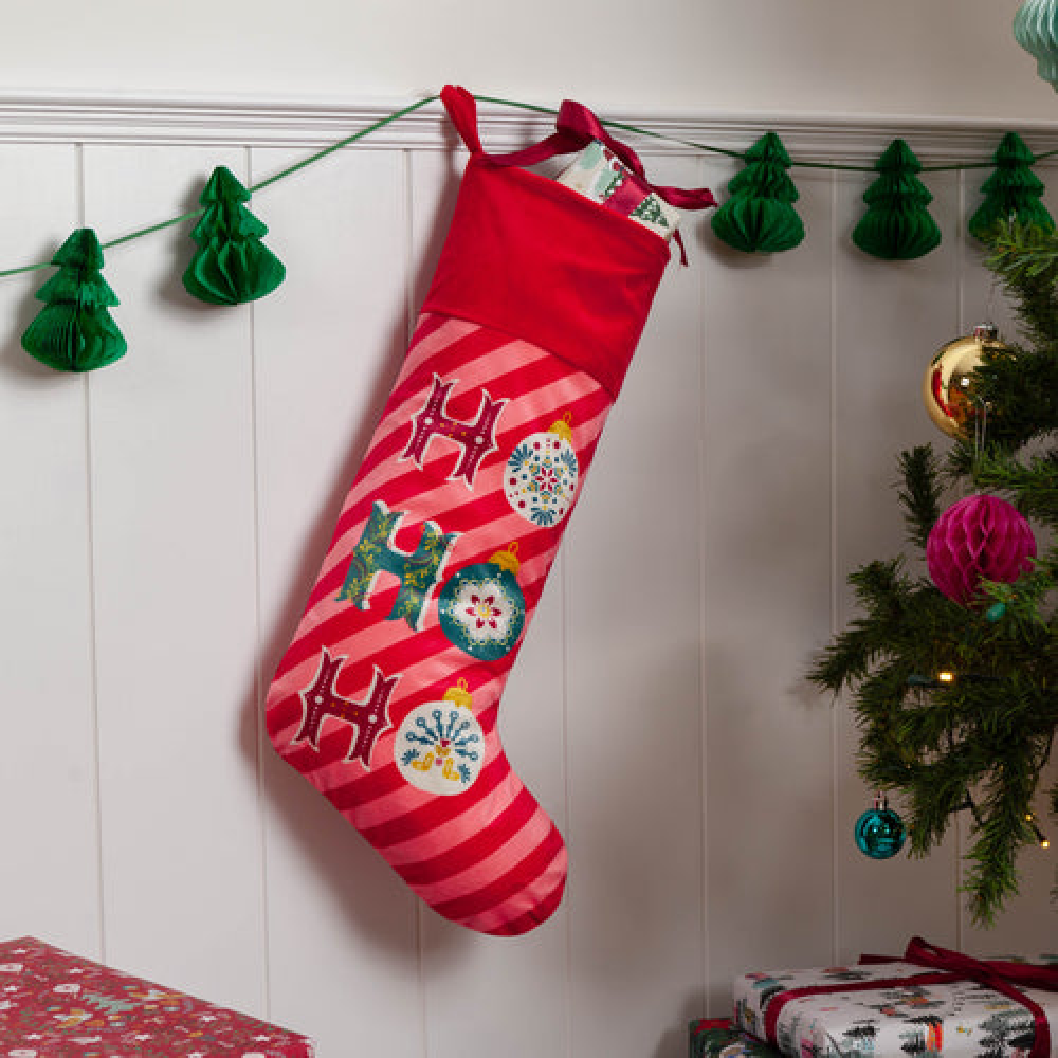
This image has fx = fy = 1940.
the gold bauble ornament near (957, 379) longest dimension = 8 centimeters.
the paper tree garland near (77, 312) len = 10 centimeters.
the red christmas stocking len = 57 centimeters.
